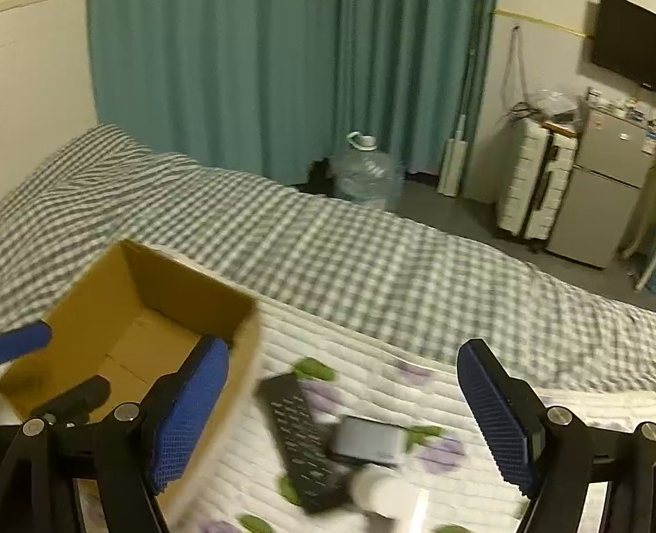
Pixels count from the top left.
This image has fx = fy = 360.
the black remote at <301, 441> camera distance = 30.8 cm
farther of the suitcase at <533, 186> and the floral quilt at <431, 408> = the suitcase
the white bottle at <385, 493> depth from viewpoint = 21.3 cm
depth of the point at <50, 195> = 47.9 cm
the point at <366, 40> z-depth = 182.6 cm
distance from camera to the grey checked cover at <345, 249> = 47.7 cm
